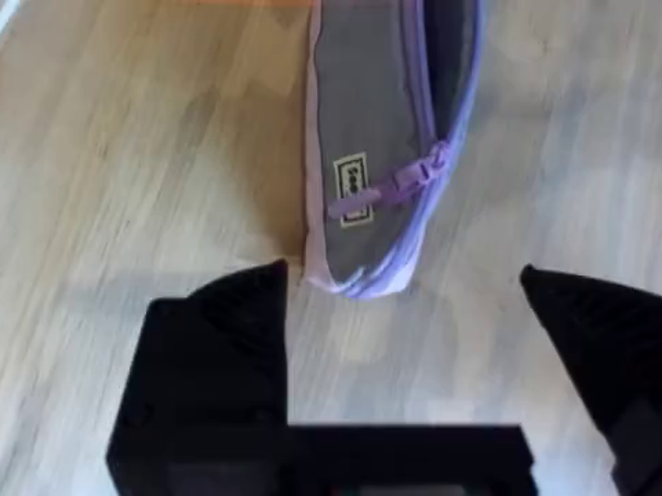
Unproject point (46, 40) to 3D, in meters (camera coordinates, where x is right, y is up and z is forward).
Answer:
(-0.188, 0.137, 0.319)

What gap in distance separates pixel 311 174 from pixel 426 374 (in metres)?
0.154

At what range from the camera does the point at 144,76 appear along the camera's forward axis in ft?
1.081

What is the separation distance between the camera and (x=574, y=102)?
392mm

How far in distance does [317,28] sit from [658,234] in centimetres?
28.9

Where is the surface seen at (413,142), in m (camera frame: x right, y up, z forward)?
(0.041, 0.053, 0.257)

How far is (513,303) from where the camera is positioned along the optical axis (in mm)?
360

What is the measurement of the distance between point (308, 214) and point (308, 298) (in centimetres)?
5.7

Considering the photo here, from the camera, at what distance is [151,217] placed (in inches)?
12.56

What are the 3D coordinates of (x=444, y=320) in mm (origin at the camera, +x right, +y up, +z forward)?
(77, -49, 349)

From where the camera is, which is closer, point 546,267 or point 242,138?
point 242,138

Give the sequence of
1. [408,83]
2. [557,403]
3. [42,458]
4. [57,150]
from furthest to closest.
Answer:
[557,403]
[57,150]
[42,458]
[408,83]

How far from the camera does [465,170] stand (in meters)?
0.367

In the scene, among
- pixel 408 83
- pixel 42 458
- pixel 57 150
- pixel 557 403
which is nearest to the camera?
pixel 408 83

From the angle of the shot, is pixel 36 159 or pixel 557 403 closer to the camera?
pixel 36 159

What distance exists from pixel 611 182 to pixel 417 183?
0.210 meters

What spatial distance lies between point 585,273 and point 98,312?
13.18 inches

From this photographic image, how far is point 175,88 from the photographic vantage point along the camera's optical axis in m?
0.333

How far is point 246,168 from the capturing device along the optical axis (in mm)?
335

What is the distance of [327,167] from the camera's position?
0.295 meters

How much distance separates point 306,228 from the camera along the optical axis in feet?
1.110

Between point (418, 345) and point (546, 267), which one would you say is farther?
point (546, 267)

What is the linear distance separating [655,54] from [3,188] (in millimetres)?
484
